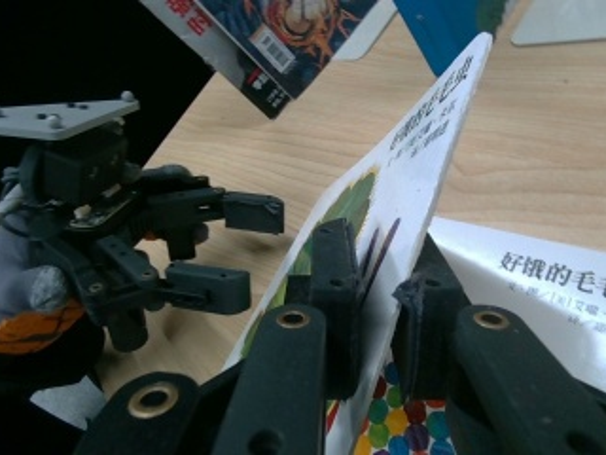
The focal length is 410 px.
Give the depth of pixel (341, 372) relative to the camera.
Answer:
3.2 in
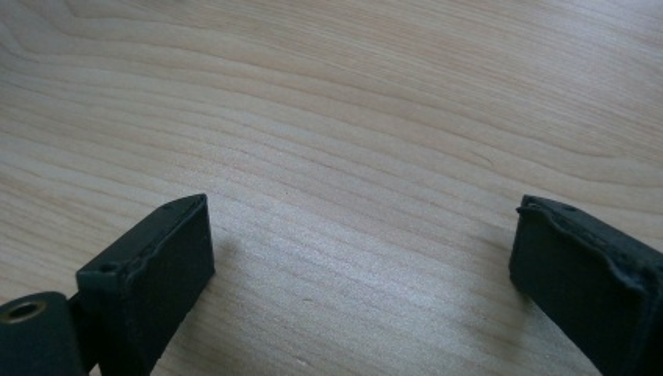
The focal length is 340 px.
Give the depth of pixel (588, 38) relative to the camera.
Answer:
5.4 in
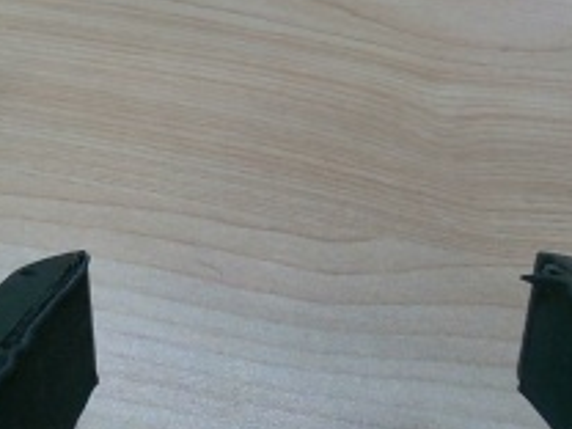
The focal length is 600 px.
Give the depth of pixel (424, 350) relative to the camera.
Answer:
5.8 in
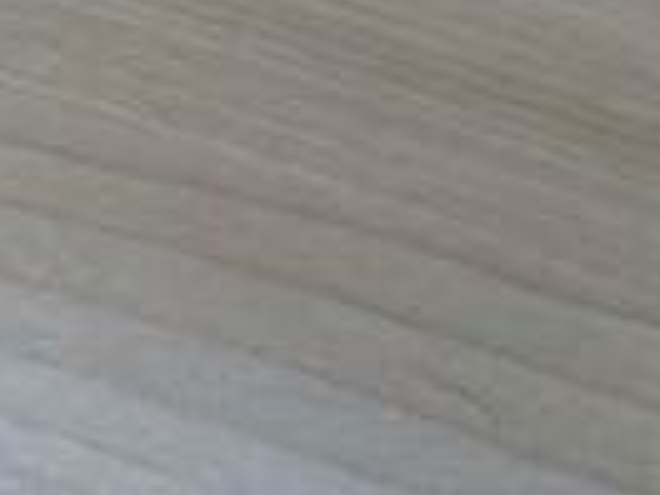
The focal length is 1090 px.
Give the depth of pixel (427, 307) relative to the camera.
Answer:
4.4 in
